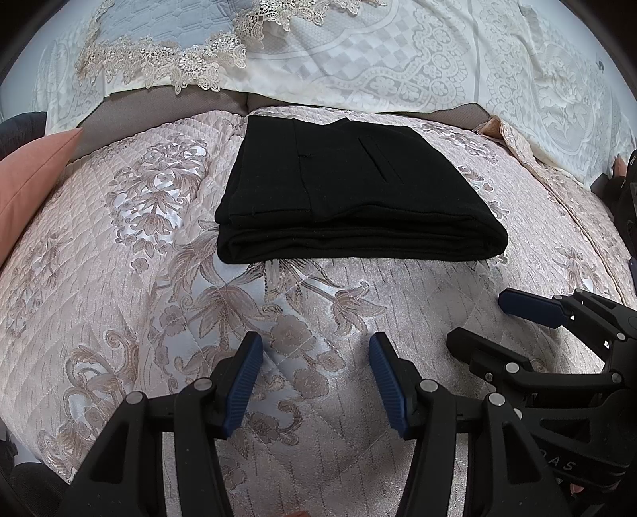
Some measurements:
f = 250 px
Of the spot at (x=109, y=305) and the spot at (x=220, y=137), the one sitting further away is the spot at (x=220, y=137).
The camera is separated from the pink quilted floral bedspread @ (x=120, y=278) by 15.5 cm.
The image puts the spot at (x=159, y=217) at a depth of 20.7 cm.
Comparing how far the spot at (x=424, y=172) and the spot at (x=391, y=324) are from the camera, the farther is the spot at (x=424, y=172).
